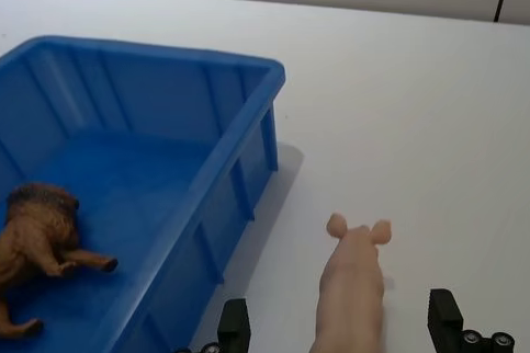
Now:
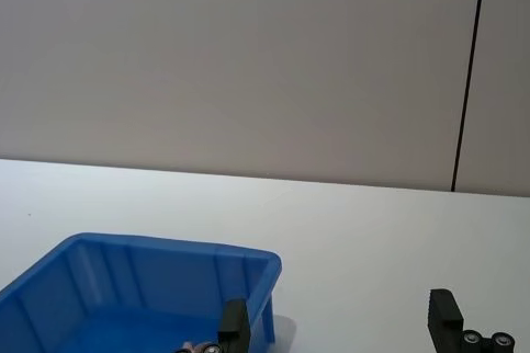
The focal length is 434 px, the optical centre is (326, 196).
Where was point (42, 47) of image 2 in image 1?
out of view
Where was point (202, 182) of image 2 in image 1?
[199, 5]
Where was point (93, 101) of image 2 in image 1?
out of view
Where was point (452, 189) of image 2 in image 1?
[495, 19]
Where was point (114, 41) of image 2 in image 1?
out of view
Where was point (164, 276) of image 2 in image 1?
[147, 92]
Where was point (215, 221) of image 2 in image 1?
[214, 47]
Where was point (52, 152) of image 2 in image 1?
out of view
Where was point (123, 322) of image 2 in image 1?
[107, 146]
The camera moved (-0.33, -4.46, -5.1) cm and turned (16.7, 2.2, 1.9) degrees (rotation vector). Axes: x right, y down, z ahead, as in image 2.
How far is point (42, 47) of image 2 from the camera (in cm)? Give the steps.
In image 1: out of view, so can't triangulate
Depth by eye ≈ 55.9 cm
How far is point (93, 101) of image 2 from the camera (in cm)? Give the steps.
In image 1: out of view, so can't triangulate
Depth by eye ≈ 58.6 cm
